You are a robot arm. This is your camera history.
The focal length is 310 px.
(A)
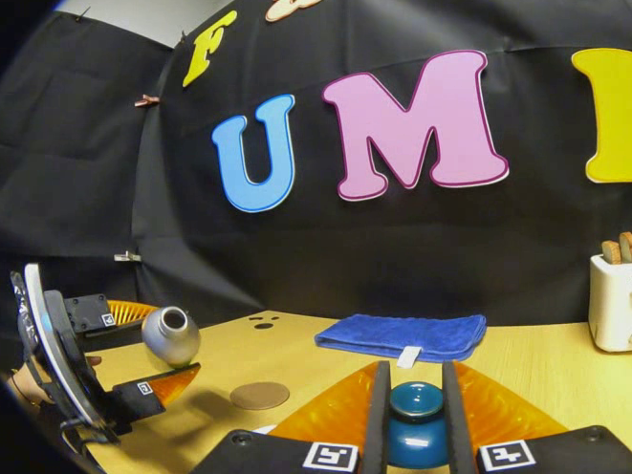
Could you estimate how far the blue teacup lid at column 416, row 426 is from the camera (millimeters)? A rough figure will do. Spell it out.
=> Ninety-one millimetres
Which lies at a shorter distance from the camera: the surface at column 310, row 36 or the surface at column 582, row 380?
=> The surface at column 582, row 380
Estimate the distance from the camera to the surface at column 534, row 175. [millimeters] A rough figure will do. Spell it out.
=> Four hundred fifty-four millimetres
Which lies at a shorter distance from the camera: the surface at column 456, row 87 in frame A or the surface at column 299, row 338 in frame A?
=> The surface at column 456, row 87 in frame A
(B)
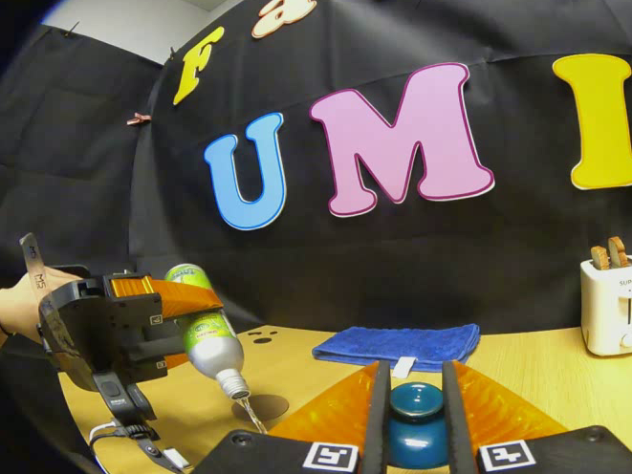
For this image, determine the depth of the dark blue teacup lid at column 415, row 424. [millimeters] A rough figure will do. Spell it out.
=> Ninety-two millimetres
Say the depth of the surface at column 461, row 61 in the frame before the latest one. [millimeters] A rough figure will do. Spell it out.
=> Four hundred ninety millimetres
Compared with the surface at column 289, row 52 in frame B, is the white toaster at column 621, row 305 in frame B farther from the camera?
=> No
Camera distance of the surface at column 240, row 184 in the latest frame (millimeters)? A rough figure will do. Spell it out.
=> Nine hundred five millimetres
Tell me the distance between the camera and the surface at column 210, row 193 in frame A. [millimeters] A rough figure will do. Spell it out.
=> One thousand one millimetres
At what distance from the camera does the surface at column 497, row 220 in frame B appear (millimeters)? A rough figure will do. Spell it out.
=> Five hundred twenty-four millimetres
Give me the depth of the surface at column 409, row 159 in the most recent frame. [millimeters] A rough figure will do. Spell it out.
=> Six hundred nine millimetres
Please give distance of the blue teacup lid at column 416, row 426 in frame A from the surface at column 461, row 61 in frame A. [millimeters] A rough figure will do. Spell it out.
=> Six hundred ninety-one millimetres
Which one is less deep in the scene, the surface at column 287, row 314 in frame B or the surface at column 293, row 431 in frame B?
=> The surface at column 293, row 431 in frame B
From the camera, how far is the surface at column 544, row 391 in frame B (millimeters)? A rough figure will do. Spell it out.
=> Two hundred ninety-one millimetres
